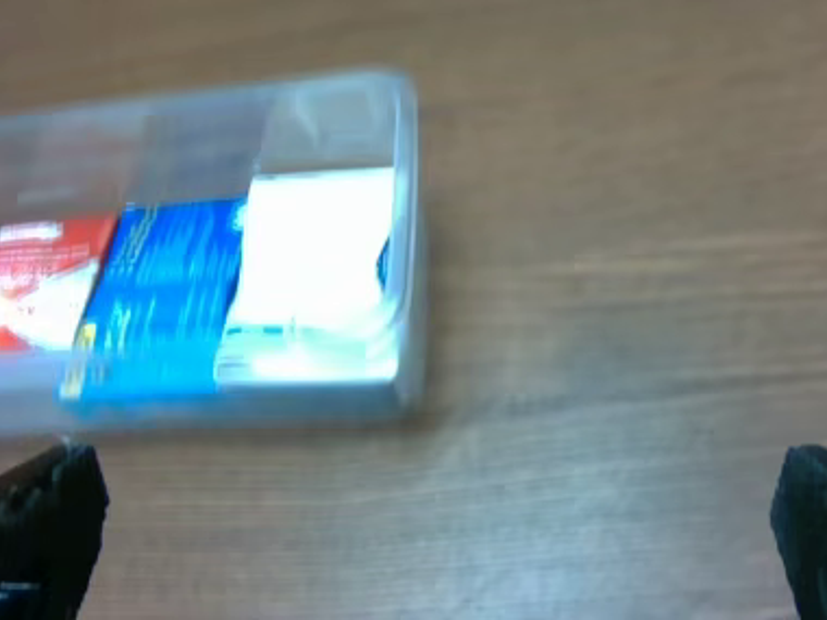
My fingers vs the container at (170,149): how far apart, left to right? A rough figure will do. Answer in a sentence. The side-to-side move that centers the gripper on the container is 5 in left.
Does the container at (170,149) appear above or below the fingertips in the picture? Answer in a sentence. The container at (170,149) appears above the fingertips in the picture.
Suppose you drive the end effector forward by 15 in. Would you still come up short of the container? no
